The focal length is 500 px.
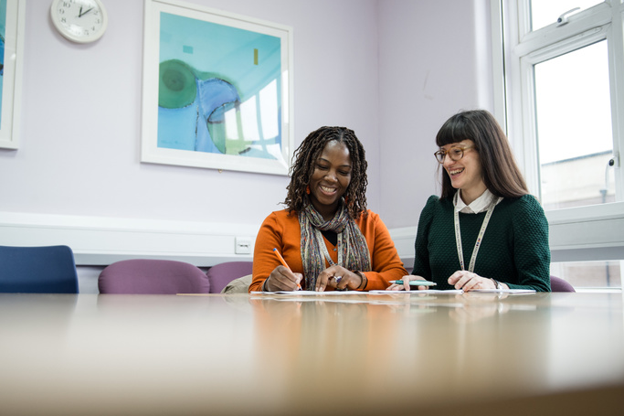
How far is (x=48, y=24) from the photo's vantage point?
2647 millimetres

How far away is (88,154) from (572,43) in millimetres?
2625

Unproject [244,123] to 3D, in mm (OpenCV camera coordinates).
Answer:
(-420, -520, 3086)

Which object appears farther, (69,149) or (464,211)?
(69,149)

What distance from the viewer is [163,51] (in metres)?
2.90

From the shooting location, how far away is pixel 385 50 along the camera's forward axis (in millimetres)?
3664

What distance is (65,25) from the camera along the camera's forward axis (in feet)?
8.74

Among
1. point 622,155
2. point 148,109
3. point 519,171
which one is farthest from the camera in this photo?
point 148,109

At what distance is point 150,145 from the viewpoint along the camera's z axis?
281cm

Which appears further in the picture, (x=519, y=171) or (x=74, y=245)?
(x=74, y=245)

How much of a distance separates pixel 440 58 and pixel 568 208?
48.5 inches

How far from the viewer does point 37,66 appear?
8.55 feet

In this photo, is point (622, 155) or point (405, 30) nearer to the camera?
point (622, 155)

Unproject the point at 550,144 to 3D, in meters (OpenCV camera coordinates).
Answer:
(1.30, -0.35, 2.78)

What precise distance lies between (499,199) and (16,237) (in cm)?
221

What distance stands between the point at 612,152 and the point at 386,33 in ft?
5.96

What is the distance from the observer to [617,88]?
2.40 metres

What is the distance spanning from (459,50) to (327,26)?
973 mm

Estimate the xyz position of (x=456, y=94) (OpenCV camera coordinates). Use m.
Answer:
(0.87, -0.68, 3.05)

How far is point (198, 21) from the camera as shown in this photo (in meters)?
3.02

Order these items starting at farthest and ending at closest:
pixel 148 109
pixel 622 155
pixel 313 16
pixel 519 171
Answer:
pixel 313 16 > pixel 148 109 > pixel 622 155 > pixel 519 171

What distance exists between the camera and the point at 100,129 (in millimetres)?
2733

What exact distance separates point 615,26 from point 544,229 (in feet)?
4.67
